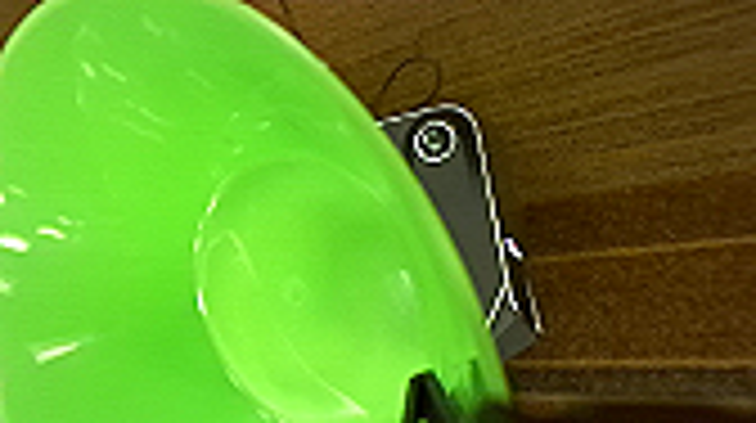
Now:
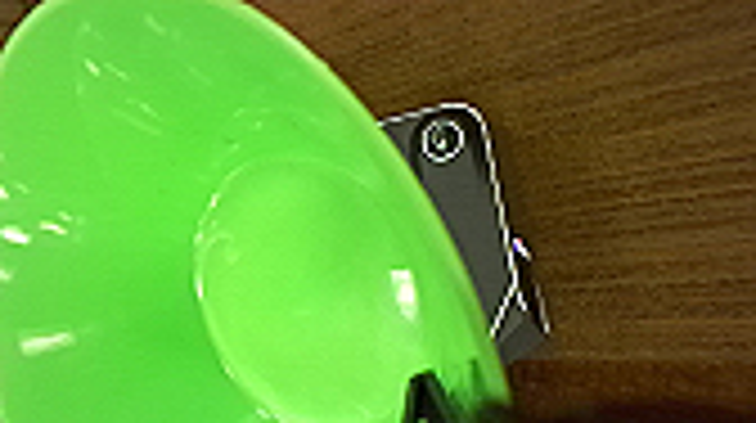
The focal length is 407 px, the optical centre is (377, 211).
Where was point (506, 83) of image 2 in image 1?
[501, 86]
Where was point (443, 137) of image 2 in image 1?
[435, 137]
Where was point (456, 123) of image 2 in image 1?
[447, 123]
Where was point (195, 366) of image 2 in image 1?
[185, 370]
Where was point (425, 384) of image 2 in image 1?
on the gripper
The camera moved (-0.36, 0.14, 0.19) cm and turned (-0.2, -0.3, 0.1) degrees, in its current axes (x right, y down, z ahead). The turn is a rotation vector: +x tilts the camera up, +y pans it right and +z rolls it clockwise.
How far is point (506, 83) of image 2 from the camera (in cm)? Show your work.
In image 1: (501, 86)
Lens distortion: small
Corrected for the turn = (501, 86) rotated by (0.2, 0.3, -0.1) degrees = (503, 84)
Disparity in x = 503 - 506 = -3 px, too small to triangulate
Depth by eye ≈ 79.0 cm
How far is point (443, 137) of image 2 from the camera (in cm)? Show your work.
In image 1: (435, 137)
Lens distortion: small
Corrected for the turn = (435, 137) rotated by (0.2, 0.3, -0.1) degrees = (437, 135)
Disparity in x = 437 - 443 = -6 px, too small to triangulate
Depth by eye ≈ 60.8 cm
